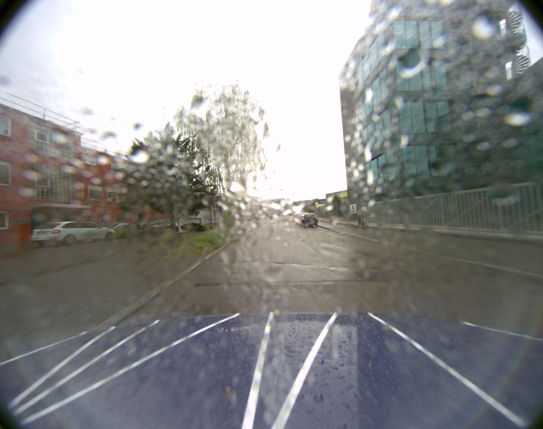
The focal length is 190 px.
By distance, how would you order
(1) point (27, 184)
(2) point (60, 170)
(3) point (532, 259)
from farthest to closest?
(2) point (60, 170), (1) point (27, 184), (3) point (532, 259)

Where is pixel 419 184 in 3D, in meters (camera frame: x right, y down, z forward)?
(13.34, -2.91, 17.29)

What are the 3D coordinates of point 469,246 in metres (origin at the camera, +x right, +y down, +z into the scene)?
(8.12, 1.21, 7.84)

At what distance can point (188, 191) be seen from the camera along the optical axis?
47.1 ft

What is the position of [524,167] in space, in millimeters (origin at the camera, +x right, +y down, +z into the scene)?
(22112, -4292, 16712)

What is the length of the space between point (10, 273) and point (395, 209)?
17.6 metres

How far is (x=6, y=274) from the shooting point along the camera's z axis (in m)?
5.49

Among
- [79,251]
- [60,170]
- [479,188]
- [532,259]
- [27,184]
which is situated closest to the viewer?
[532,259]

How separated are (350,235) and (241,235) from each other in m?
7.97

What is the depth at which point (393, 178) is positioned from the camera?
18.7 meters

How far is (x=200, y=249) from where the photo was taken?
791 cm

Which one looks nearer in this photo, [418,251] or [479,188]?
[418,251]

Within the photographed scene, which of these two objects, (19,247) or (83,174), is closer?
(19,247)

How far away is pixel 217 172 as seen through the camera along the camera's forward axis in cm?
1913

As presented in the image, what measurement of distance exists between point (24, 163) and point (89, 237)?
7494mm

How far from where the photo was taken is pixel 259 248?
934 cm

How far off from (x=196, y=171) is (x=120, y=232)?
26.9ft

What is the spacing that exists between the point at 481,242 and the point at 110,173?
31146 millimetres

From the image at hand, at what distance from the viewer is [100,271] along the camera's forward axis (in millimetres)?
5862

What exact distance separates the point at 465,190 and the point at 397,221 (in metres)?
11.1

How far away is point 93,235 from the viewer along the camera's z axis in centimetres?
1293

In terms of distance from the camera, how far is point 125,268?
6.14 metres
